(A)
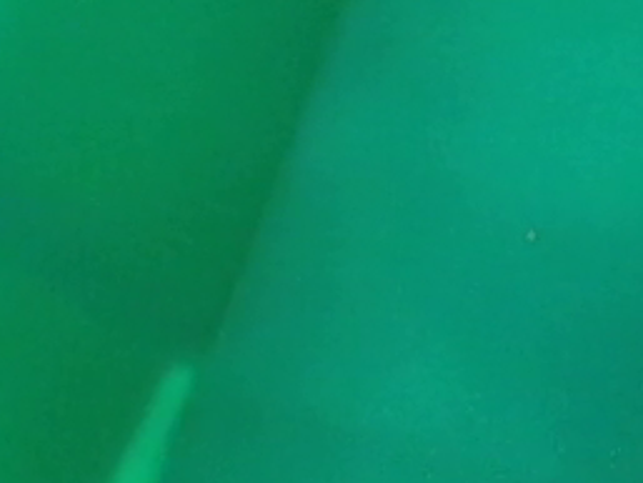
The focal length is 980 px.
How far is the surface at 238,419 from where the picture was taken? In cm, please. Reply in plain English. Measured from the camera, the surface at 238,419 is 16.6 cm away.
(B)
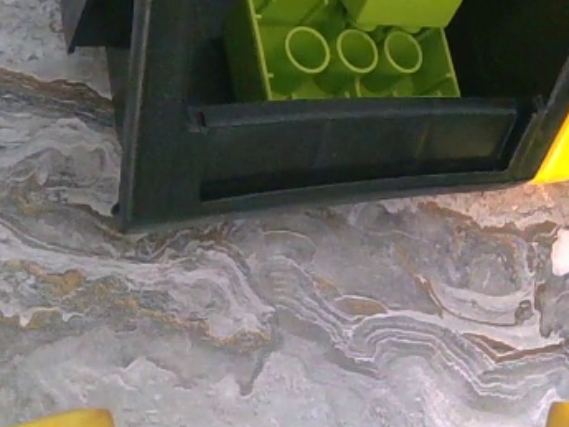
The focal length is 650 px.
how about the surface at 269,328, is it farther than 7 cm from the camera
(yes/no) yes
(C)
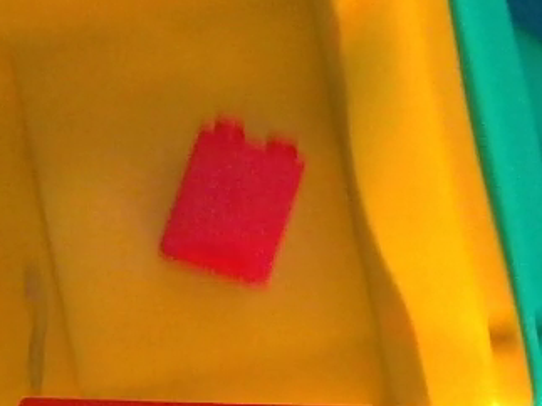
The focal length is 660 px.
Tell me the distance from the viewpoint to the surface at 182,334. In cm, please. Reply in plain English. Seen from the camera, the surface at 182,334 lies at a depth of 20.8 cm.
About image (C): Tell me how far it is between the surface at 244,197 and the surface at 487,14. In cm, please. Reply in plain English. The surface at 244,197 and the surface at 487,14 sit about 7.5 cm from each other.
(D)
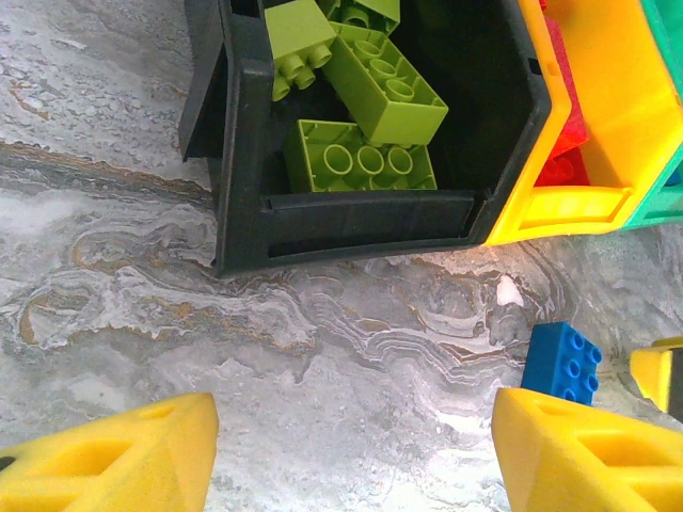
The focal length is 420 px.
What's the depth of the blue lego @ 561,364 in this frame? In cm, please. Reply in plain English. From the lens, the blue lego @ 561,364 is about 21.4 cm away.
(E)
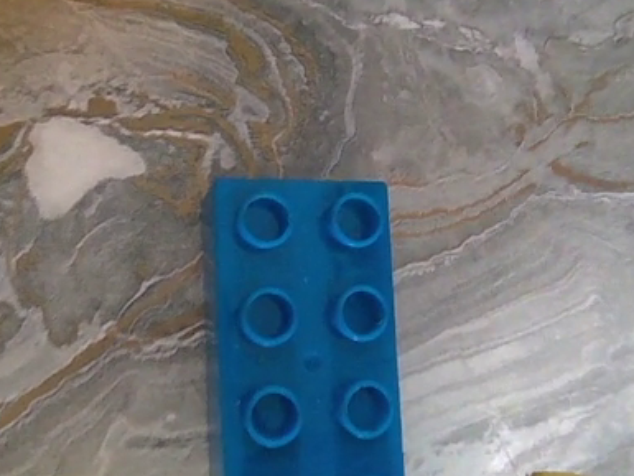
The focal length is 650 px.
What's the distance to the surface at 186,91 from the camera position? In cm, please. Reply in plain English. Seen from the camera, the surface at 186,91 lies at a depth of 13.1 cm.
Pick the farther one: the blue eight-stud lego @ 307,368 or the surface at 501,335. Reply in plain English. Of the blue eight-stud lego @ 307,368 and the surface at 501,335, the one sitting further away is the surface at 501,335.
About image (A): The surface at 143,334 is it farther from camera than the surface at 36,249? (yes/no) yes
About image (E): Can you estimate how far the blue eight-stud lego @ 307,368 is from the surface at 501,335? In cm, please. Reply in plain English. The distance from the surface at 501,335 to the blue eight-stud lego @ 307,368 is 5.4 cm.
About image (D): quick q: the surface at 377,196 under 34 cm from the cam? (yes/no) yes
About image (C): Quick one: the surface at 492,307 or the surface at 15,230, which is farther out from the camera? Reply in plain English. Given the surface at 15,230 and the surface at 492,307, the farther one from the lens is the surface at 15,230.
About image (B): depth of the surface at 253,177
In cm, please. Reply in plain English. The depth of the surface at 253,177 is 13.7 cm.
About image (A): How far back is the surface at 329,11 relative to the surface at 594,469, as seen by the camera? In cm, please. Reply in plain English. Compared with the surface at 594,469, the surface at 329,11 is farther from the lens by 4.5 cm.
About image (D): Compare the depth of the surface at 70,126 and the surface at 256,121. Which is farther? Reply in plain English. As for the surface at 70,126 and the surface at 256,121, the farther away is the surface at 70,126.
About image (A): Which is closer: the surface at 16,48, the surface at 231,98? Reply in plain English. Comparing how far the surface at 16,48 and the surface at 231,98 are from the camera, the nearer is the surface at 16,48.
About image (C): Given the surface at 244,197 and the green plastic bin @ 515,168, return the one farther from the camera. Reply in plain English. Checking the surface at 244,197 against the green plastic bin @ 515,168, the farther from the camera turns out to be the surface at 244,197.
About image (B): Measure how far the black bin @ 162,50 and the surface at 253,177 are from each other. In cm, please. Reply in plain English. The segment joining the black bin @ 162,50 and the surface at 253,177 has a length of 3.7 cm.
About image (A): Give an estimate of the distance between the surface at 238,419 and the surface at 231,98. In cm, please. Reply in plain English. As the crow flies, the surface at 238,419 to the surface at 231,98 is 5.3 cm.
